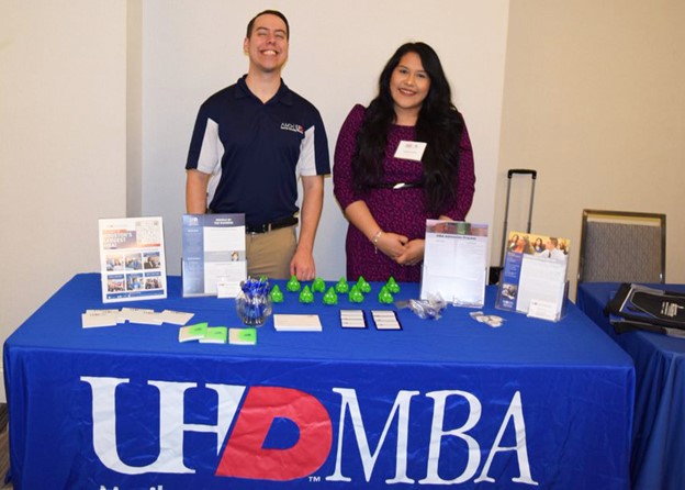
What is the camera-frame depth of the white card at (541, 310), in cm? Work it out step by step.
Opposite edges: (528, 308), (560, 314)
True span across the view: about 10.5 cm
Span in pixels = sqrt((560 - 528)^2 + (314 - 308)^2) = 33 px
Focal length: about 550 px
Distance from the camera = focal length * true span / span in pixels = 550 * 10.5 / 33 = 175.0 cm
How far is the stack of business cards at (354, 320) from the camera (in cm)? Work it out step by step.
Opposite edges: (340, 319), (365, 319)
True span across the view: about 7.8 cm
Span in pixels = 365 - 340 = 25 px
Distance from the camera = focal length * true span / span in pixels = 550 * 7.8 / 25 = 171.6 cm
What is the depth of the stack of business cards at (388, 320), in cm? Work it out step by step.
Opposite edges: (373, 320), (399, 320)
True span across the view: about 8.0 cm
Span in pixels = 399 - 373 = 26 px
Distance from the camera = focal length * true span / span in pixels = 550 * 8.0 / 26 = 169.2 cm
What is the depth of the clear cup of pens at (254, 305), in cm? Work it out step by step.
Opposite edges: (254, 278), (254, 327)
True span across the view: about 14.4 cm
Span in pixels = 327 - 278 = 49 px
Distance from the camera = focal length * true span / span in pixels = 550 * 14.4 / 49 = 161.6 cm
